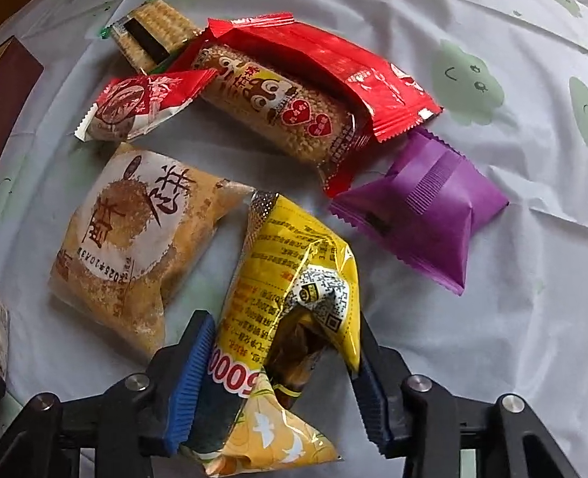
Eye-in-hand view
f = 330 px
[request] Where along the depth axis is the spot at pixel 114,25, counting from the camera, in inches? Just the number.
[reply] 7.3
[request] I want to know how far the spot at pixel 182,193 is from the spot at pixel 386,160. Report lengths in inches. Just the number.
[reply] 3.5
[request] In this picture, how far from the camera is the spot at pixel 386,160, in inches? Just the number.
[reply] 5.5
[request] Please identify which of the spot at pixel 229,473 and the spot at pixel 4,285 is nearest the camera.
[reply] spot at pixel 229,473
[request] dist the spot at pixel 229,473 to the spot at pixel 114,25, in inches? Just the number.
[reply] 11.1
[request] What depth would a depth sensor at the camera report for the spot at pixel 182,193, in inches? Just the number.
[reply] 4.8
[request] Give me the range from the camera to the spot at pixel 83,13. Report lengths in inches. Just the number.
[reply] 9.7
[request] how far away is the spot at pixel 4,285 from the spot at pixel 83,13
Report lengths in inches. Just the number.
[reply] 11.9
